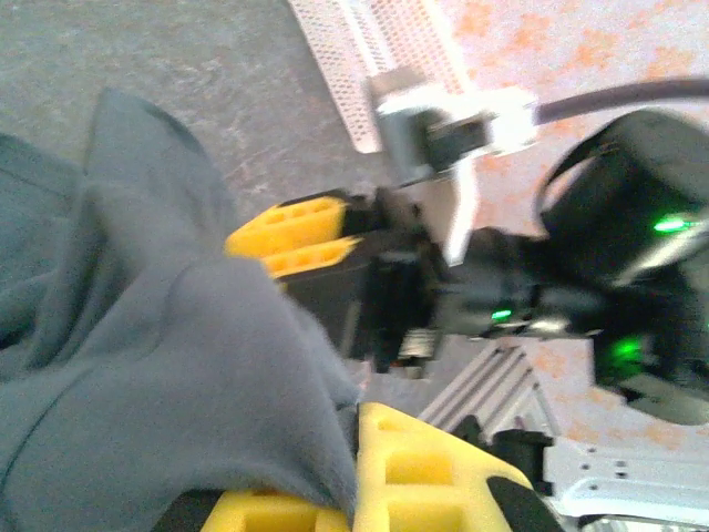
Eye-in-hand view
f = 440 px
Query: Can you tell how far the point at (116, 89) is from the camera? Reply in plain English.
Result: The point at (116, 89) appears at a camera distance of 41.2 centimeters.
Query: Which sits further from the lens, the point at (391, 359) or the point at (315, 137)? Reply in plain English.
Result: Of the point at (315, 137) and the point at (391, 359), the more distant from the viewpoint is the point at (315, 137).
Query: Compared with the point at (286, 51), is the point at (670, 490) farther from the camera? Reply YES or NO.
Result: NO
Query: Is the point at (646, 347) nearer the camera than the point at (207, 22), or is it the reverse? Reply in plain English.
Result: Of the two, the point at (646, 347) and the point at (207, 22), the one nearest the camera is the point at (646, 347).
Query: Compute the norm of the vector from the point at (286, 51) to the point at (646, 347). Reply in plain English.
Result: As the crow flies, the point at (286, 51) to the point at (646, 347) is 56.0 centimeters.
